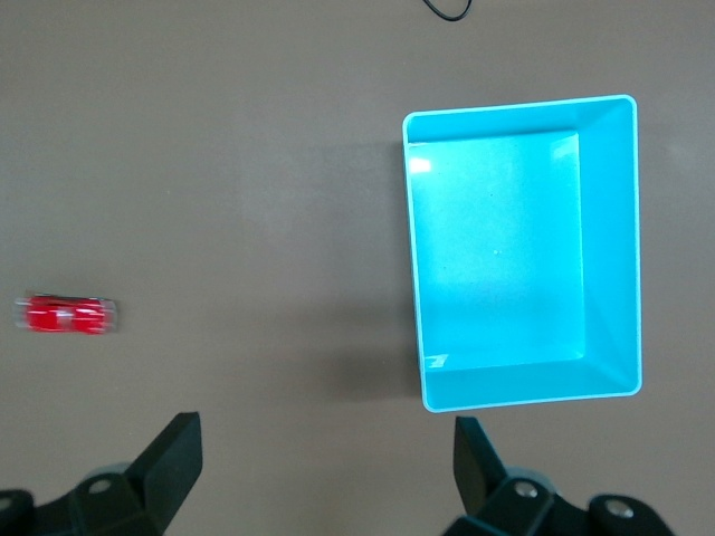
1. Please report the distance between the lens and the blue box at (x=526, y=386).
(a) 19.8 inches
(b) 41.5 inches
a
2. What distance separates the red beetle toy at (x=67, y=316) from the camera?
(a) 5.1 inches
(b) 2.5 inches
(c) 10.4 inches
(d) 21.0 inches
d
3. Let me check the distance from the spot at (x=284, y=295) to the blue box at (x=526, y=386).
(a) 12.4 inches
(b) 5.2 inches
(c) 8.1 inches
a
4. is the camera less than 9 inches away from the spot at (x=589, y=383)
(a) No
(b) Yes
a
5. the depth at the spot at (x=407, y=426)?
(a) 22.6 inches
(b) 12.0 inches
a
